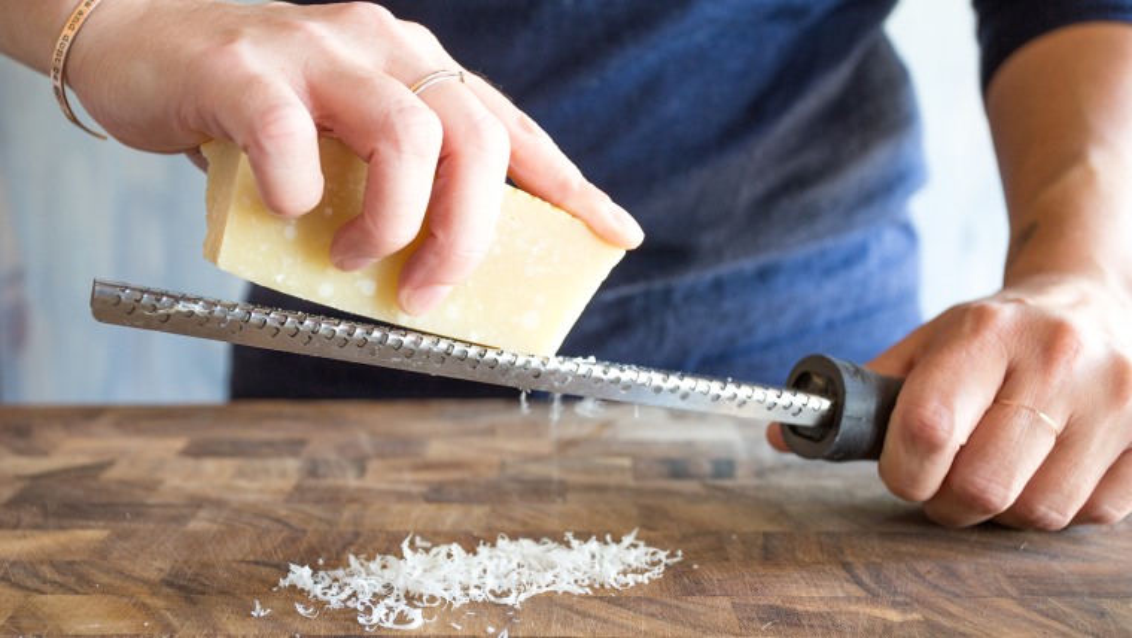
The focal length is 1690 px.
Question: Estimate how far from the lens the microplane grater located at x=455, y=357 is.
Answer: Looks like 45.9 cm.

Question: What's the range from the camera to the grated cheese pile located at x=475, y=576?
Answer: It's 45.2 cm away.

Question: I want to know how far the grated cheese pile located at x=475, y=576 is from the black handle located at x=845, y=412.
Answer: Around 12.2 cm.

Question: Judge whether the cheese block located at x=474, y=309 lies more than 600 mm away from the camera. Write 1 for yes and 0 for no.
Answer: 0

